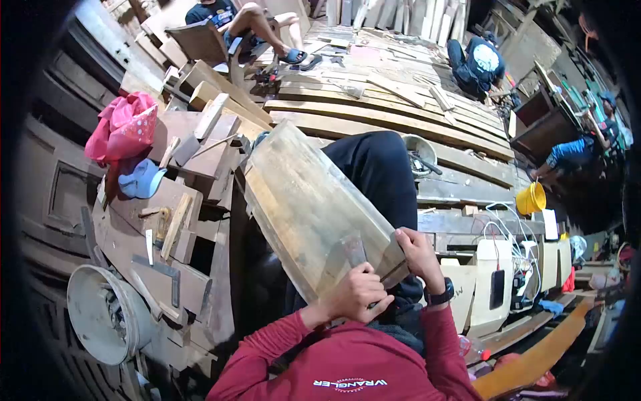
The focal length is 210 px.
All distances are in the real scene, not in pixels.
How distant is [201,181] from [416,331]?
77.9cm

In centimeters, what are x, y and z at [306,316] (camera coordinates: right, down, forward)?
(-4.2, 23.6, 35.3)

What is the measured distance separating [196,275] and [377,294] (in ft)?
1.512

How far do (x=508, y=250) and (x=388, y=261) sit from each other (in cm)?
72.6

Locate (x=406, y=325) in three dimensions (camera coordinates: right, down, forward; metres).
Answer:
(0.175, 0.287, 0.368)

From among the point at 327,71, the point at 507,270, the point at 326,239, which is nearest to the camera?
the point at 326,239

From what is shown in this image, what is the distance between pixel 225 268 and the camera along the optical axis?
27.43 inches

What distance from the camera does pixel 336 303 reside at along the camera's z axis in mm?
328

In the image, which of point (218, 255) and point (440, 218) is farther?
point (440, 218)

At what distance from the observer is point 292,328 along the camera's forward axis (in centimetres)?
34.9

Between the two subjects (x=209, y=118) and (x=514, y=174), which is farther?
(x=514, y=174)

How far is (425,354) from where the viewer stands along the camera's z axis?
309mm

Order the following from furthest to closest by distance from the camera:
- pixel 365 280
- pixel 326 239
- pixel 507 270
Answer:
pixel 507 270
pixel 326 239
pixel 365 280

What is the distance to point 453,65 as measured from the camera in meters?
1.603

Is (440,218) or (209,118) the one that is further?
(440,218)

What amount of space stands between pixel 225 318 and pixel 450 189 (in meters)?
1.599

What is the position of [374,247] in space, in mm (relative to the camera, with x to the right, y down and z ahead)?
(96, 103, 405)

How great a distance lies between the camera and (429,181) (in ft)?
4.490

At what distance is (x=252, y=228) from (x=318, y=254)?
56.5cm

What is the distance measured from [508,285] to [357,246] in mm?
752

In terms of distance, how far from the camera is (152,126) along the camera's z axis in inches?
20.26

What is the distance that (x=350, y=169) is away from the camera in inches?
18.84

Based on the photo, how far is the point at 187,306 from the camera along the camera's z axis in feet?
1.345
